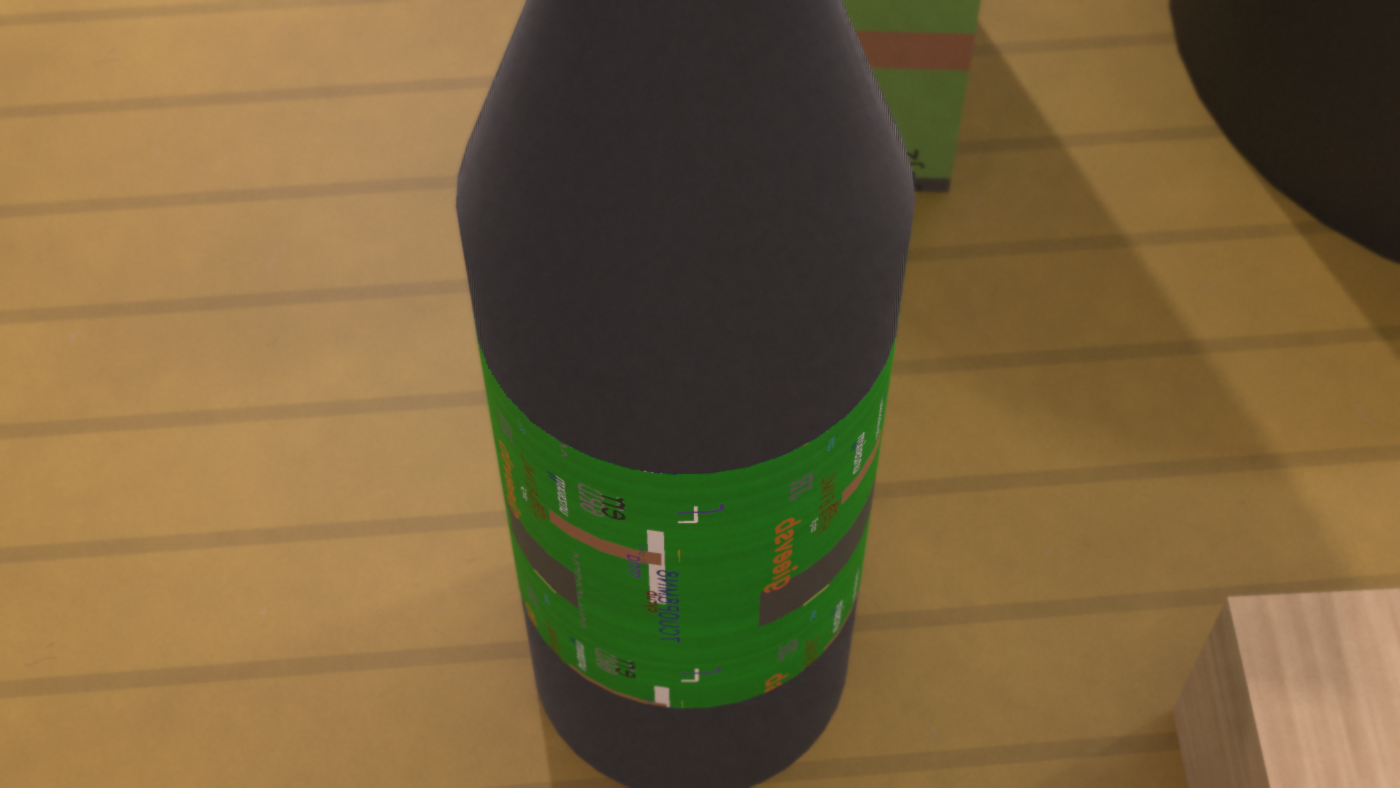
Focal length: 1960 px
Query: Which of pixel <1357, 183> and pixel <606, 35> is at the greater distance from the camera? Reply in plain English.
Result: Pixel <1357, 183> is further.
Query: Which of pixel <673, 475> and pixel <1306, 715> is at the greater distance from the camera? Reply in plain English.
Result: Pixel <1306, 715> is further.
Query: Which of pixel <591, 183> and pixel <913, 325> is at the greater distance from the camera? Reply in plain English.
Result: Pixel <913, 325> is further.
Query: What's the depth to pixel <748, 243>? Reply in plain English.
Result: About 9.1 in.
Query: distance pixel <748, 243> and pixel <1357, 183>
Reply in plain English.
Result: Around 8.9 in.
Query: How distant is pixel <673, 475> from pixel <606, 35>? Reply in plain English.
Result: Straight line: 2.7 in.
Query: Estimate, in the real 3D scene, the distance from pixel <591, 183> to pixel <1306, 715>. Reply in plain English.
Result: Estimated: 6.3 in.
